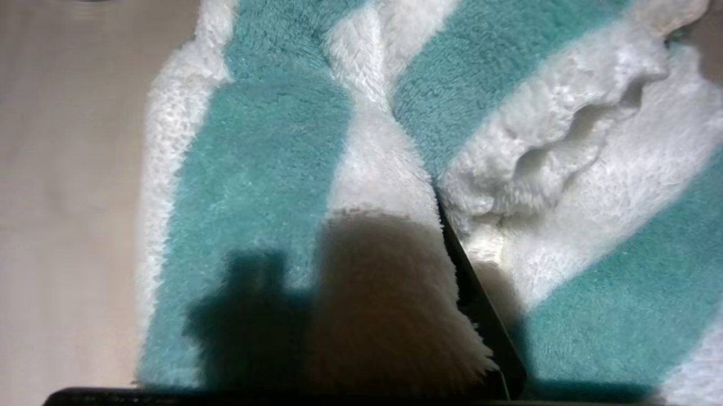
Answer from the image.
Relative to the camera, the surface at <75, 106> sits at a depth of 0.18 m.
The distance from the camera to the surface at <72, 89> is 0.18 m.
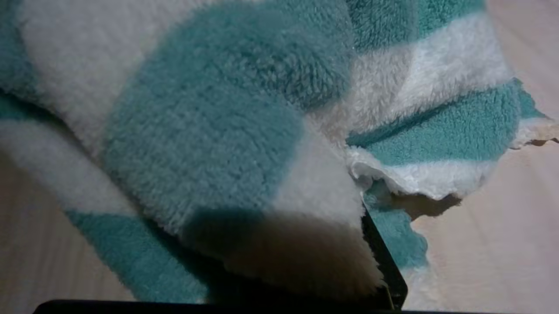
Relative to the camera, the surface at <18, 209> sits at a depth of 0.14 m.
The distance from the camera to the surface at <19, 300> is 0.12 m.
